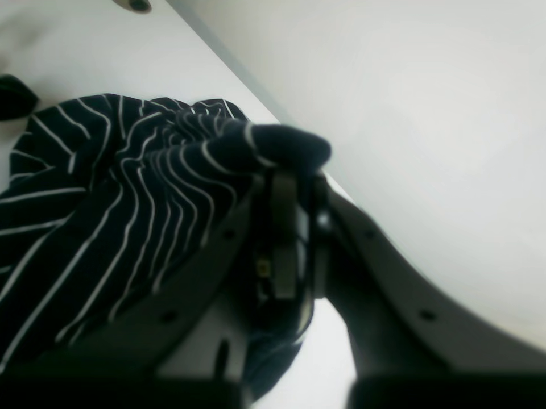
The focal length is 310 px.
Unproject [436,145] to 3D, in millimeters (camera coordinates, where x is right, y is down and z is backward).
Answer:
(318, -116, -578)

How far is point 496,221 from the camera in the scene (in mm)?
553

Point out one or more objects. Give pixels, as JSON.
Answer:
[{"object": "T-shirt", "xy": [232, 149]}]

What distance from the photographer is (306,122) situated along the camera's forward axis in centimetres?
74.4

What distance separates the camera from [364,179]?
2.291ft

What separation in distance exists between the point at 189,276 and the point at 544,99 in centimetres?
61.6

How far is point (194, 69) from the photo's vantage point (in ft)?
2.384

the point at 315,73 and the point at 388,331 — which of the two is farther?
the point at 315,73

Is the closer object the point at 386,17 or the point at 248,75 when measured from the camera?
the point at 386,17

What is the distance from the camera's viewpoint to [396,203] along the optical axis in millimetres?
667

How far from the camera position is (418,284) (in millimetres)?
65

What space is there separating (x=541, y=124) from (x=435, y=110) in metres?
0.167

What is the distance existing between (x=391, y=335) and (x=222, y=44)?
88.7 cm

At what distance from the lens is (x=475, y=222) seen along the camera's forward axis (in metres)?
0.577

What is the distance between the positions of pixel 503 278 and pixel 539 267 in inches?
2.55

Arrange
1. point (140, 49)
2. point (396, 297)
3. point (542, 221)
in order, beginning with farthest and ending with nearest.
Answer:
1. point (140, 49)
2. point (542, 221)
3. point (396, 297)

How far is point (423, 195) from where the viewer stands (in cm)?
62.4

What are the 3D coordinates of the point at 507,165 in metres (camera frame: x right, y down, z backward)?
(0.416, -0.069, -0.515)
